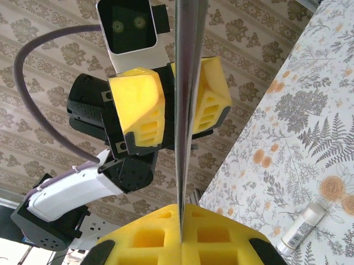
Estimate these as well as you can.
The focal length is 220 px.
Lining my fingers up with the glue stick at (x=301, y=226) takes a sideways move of 19.6 centimeters right.
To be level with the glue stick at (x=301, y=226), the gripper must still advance 17.4 centimeters.
